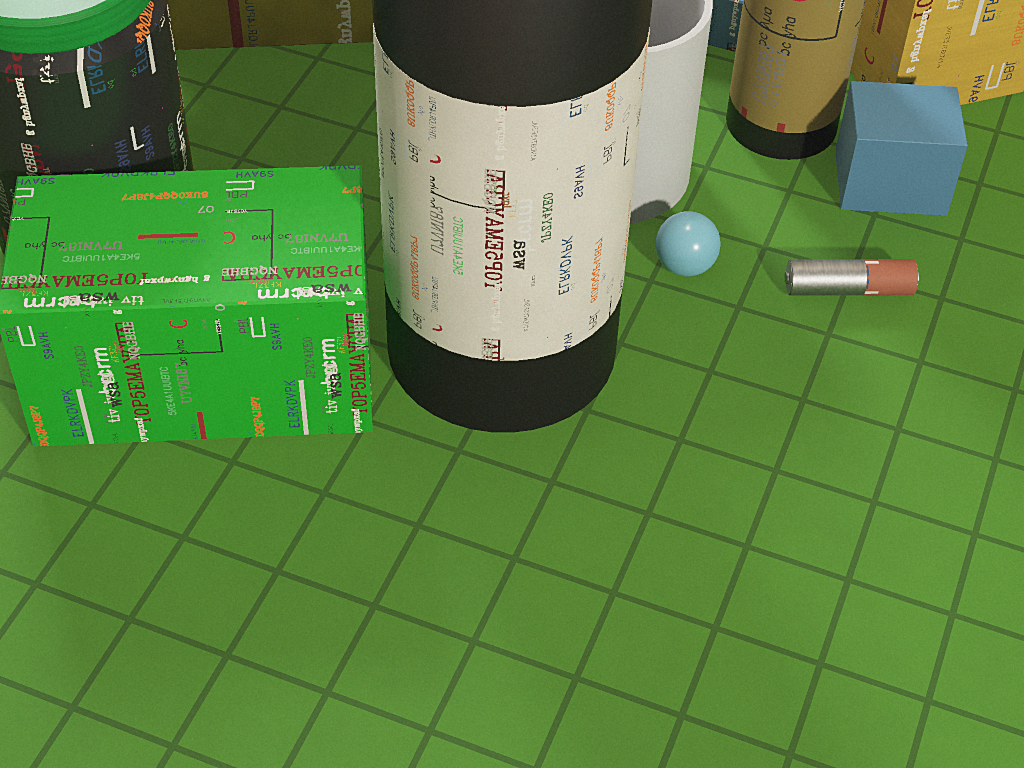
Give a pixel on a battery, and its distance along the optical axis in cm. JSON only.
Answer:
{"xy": [851, 277], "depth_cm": 68.3}

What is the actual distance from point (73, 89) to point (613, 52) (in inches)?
7.79

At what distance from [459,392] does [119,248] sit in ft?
0.43

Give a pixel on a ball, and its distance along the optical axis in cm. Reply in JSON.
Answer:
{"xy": [688, 243], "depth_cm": 67.9}

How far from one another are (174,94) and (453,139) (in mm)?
153

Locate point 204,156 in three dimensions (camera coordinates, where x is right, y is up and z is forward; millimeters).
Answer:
(-130, 96, 738)

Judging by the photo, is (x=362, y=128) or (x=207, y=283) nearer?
(x=207, y=283)

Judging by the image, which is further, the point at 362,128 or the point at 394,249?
the point at 362,128

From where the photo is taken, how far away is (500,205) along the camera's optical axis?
55.6cm

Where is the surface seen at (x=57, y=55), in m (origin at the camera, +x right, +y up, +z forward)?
(-0.155, 0.112, 0.596)

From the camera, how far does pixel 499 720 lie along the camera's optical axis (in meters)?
0.56

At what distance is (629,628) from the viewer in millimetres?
588

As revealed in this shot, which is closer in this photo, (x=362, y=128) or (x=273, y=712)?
(x=273, y=712)

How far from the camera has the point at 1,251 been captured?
0.70 metres

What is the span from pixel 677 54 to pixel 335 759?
290 mm

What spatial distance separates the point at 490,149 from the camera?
53.9 cm

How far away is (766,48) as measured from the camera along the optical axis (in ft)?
2.32

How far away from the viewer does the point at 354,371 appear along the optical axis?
615 millimetres

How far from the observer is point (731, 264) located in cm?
70.3
